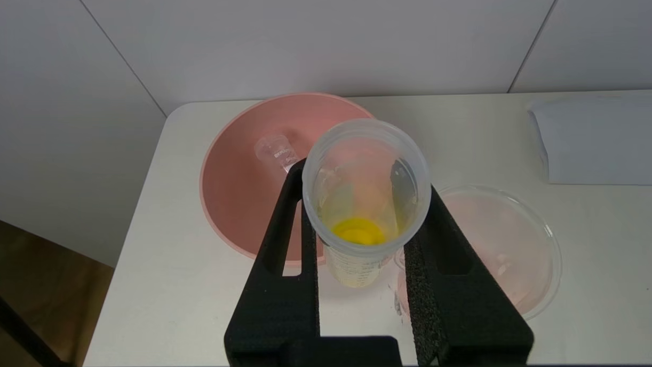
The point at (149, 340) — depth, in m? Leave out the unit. 0.284
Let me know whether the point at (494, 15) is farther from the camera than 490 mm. No.
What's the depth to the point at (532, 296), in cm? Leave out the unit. 18.5
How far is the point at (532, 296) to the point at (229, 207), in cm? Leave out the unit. 21.9
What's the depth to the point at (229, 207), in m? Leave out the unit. 0.282
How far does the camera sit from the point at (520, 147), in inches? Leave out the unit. 13.3
